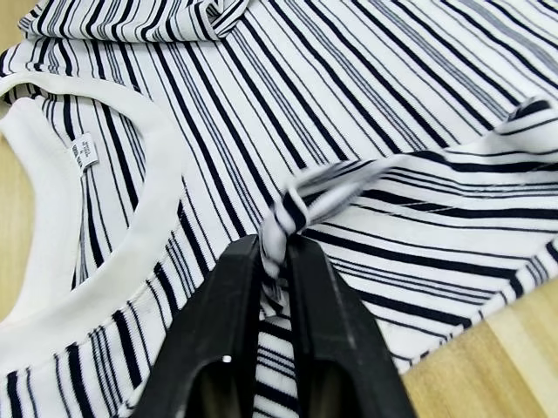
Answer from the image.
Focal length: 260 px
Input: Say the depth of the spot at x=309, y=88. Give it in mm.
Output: 130mm.
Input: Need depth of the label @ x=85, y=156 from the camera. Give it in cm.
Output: 13.9cm.
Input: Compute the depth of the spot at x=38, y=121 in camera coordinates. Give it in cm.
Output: 15.2cm.
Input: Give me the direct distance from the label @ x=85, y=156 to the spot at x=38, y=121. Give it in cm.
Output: 4.8cm.
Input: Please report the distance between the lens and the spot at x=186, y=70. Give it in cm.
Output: 15.0cm.
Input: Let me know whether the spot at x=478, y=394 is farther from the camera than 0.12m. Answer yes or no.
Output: No.
